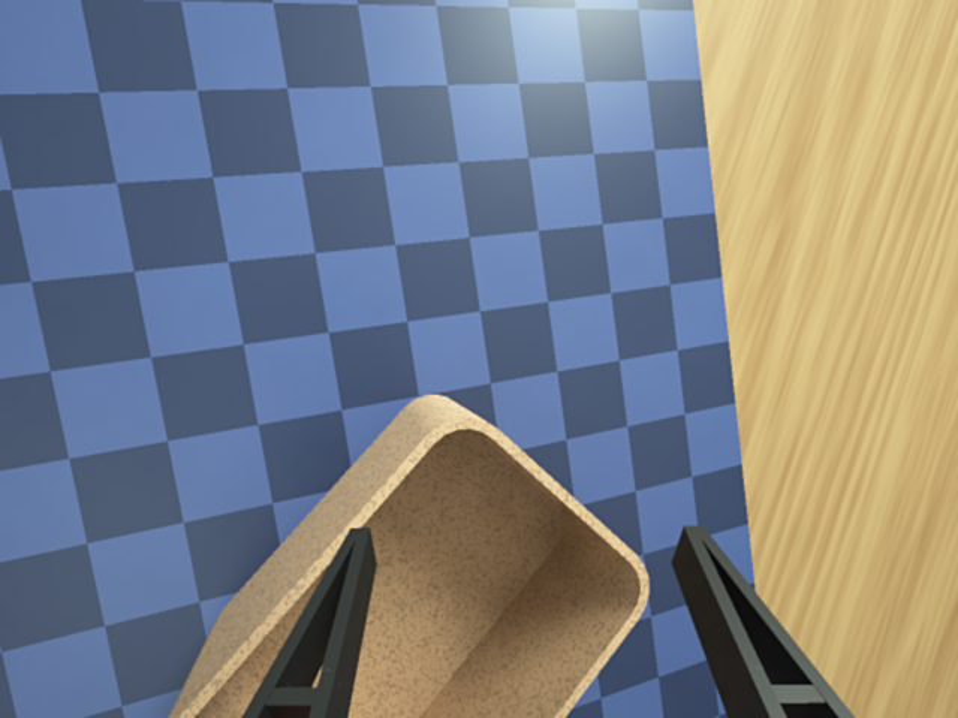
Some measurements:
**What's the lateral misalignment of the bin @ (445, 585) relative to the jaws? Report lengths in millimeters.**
21 millimetres left

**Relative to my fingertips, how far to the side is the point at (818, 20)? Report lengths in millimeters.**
137 millimetres right

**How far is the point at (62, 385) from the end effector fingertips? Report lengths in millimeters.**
around 144 millimetres

